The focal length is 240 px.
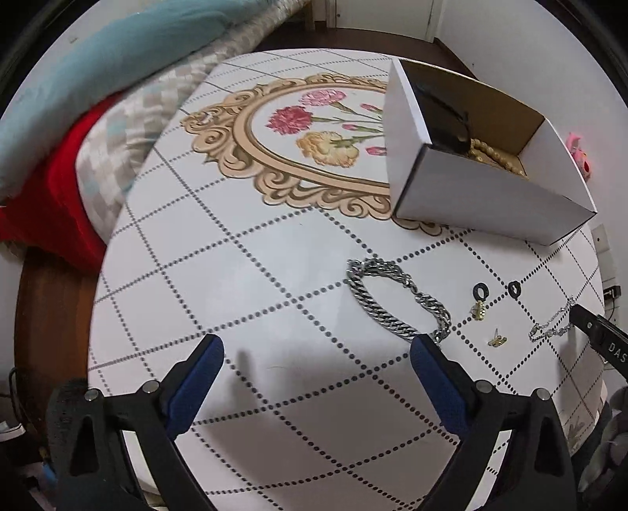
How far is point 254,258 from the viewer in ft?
0.512

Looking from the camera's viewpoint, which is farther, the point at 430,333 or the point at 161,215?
the point at 161,215

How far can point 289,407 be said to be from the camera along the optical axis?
126 millimetres

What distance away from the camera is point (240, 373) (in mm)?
133

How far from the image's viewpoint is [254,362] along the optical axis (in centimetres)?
13.5

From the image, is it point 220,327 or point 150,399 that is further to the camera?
point 220,327

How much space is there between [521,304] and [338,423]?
0.536ft

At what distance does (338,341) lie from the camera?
13.8cm

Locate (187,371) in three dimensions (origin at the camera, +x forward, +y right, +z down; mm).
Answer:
(78, -50, 41)

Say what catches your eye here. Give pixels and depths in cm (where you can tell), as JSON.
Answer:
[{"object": "bench", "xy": [274, 251], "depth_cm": 15.7}, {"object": "chunky chain", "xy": [397, 300]}, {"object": "box", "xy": [471, 188], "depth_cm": 11.5}]

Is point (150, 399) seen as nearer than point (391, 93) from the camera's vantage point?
Yes

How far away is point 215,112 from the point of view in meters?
0.214

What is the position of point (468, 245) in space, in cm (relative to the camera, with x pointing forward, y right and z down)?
(15.5, 11.5, -1.6)

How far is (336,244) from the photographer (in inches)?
6.21

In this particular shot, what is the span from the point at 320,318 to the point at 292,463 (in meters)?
0.097

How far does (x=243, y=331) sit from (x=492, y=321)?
6.78 inches

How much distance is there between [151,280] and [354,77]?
312mm

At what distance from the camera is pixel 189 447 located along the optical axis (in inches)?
4.50
